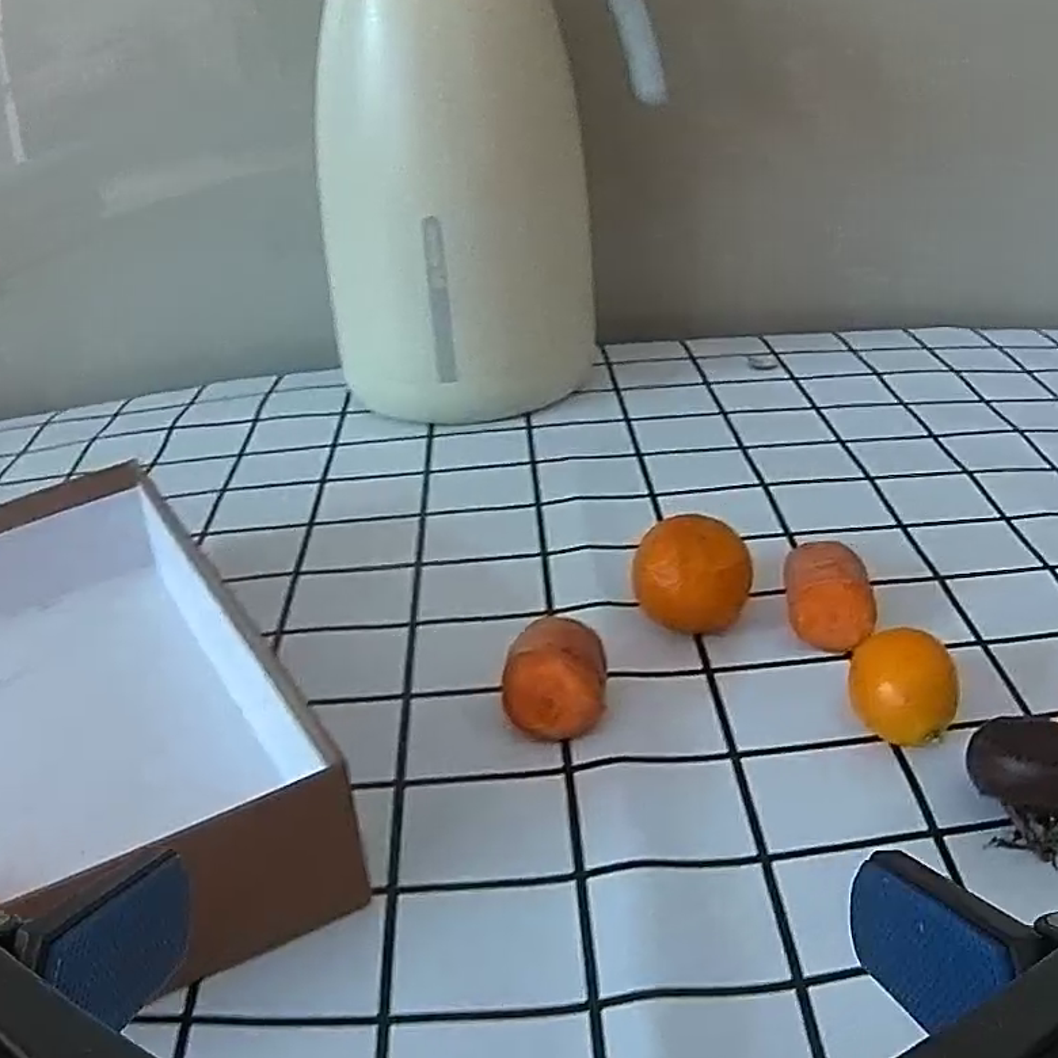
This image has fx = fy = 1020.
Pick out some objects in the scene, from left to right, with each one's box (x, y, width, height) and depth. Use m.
- orange carrot piece: [502, 617, 104, 124], 0.274 m
- orange fruit: [632, 514, 121, 121], 0.308 m
- orange carrot piece: [784, 541, 94, 111], 0.301 m
- orange fruit: [848, 627, 111, 119], 0.259 m

